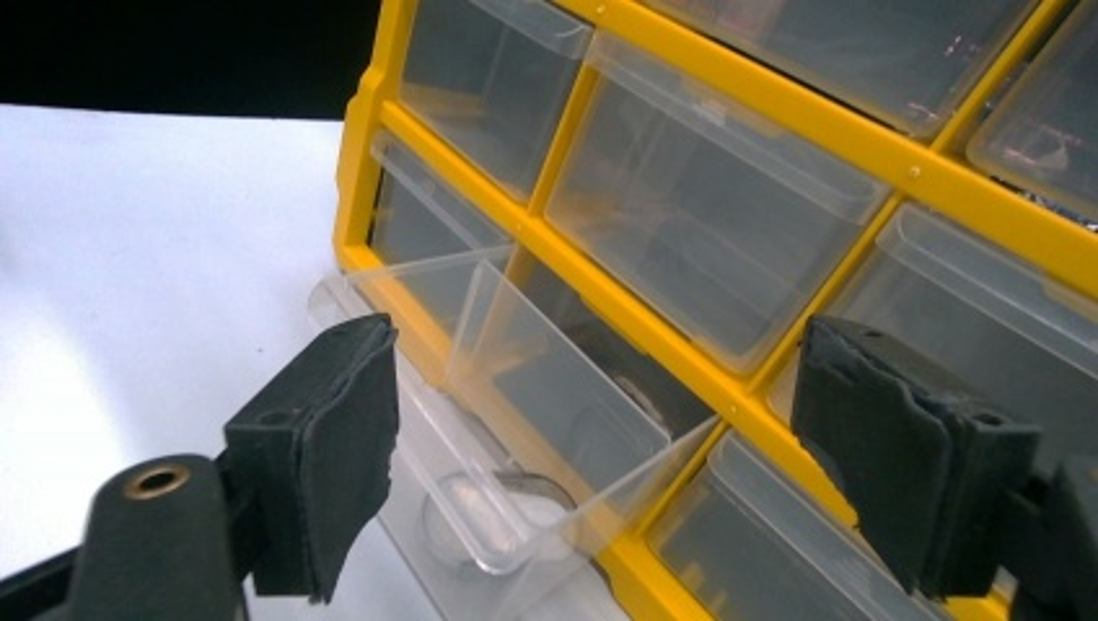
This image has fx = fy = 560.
Looking at the gripper camera image, is the drawer seen at <708, 205> wider than 6.1 centimeters? Return a boolean.
True
To bring the organizer seen at <1034, 143> to the drawer seen at <708, 205>, is the motion to the right or to the left in the image?
Left.
